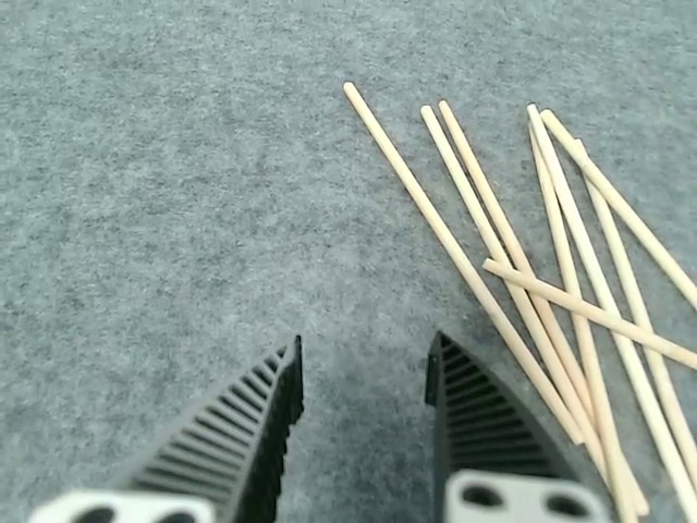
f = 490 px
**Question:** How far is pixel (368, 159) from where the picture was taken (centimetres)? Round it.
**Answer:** About 24 cm from the camera.

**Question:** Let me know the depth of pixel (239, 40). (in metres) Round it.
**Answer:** I'd say 0.27 m.

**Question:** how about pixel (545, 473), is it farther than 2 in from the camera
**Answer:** Yes.

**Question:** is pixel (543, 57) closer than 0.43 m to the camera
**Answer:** Yes.

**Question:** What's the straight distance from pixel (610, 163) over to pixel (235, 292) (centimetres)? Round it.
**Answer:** Around 19 cm.

